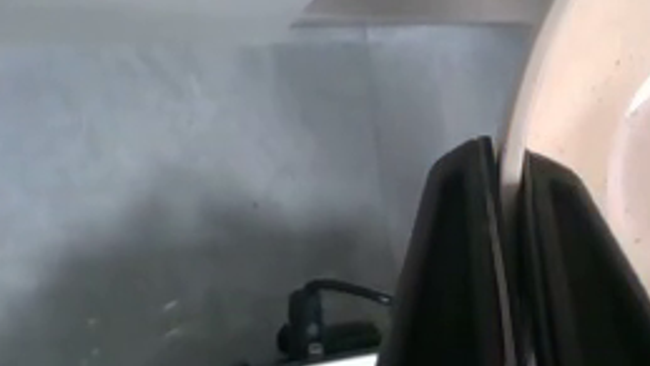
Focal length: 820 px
Which of these two is further from the camera: point [613, 196], point [186, 181]? Point [186, 181].
Which of these two is further from the camera: point [568, 181], point [355, 224]? Point [355, 224].
How far from the camera would you say point [136, 141] is? 76.2cm.
what depth is point [387, 261] at 82.5cm.
Judge whether point [392, 191] lies more than 49cm away from the camera. Yes.
How far is point [613, 196] from point [392, 191]? 67.1cm.
